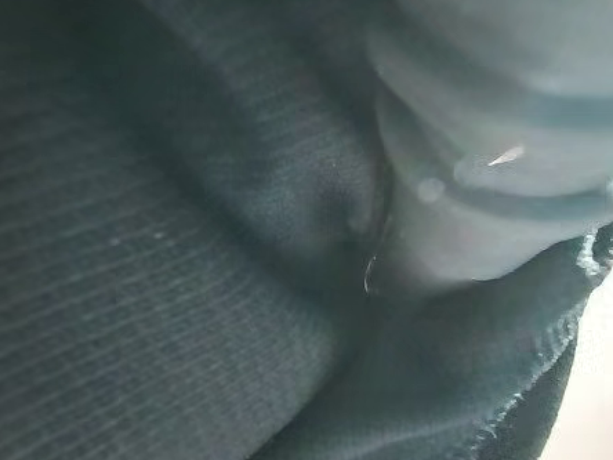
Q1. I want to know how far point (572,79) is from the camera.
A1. Approximately 6.1 centimetres.

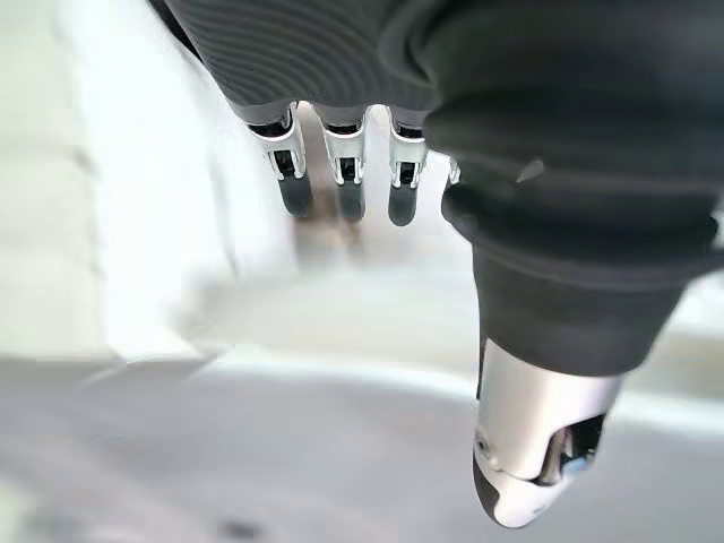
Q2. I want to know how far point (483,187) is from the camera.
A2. Approximately 6.2 centimetres.

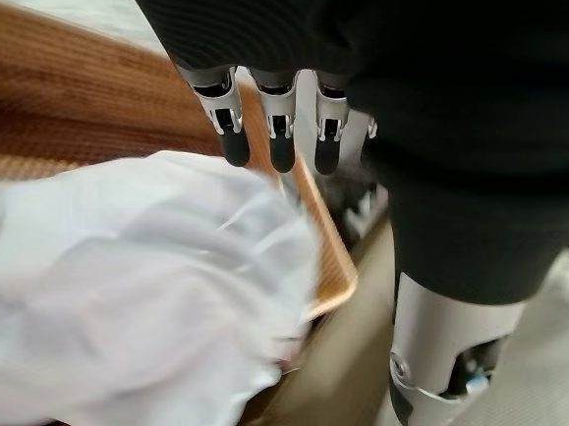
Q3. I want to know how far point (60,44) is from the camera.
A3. Approximately 27.3 centimetres.

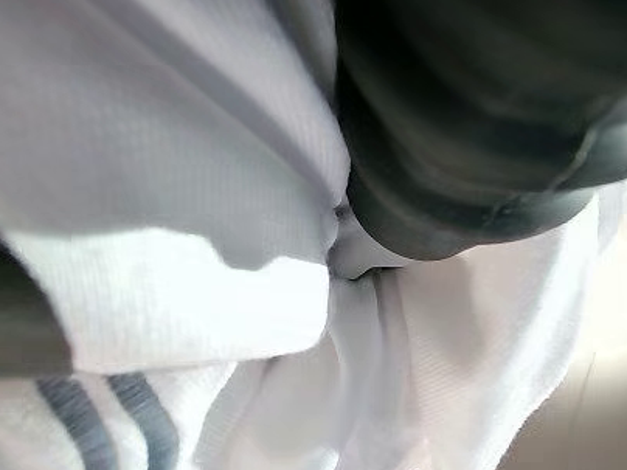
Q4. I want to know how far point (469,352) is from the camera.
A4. Approximately 10.0 centimetres.

